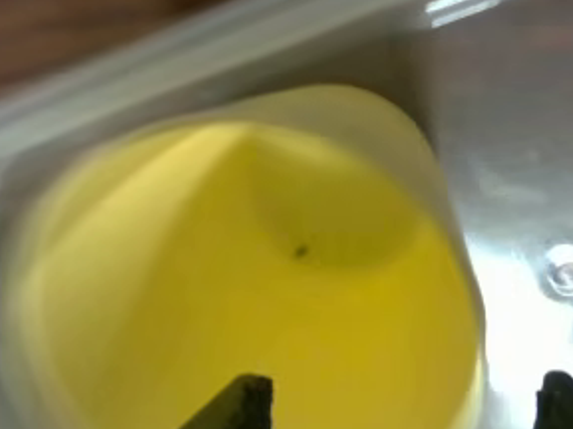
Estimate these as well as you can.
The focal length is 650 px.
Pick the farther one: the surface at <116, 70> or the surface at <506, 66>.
surface at <116, 70>
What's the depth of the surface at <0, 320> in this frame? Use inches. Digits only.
9.1
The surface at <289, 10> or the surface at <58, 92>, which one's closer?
surface at <289, 10>
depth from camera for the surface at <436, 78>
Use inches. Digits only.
6.5
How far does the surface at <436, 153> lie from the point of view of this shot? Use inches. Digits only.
6.8
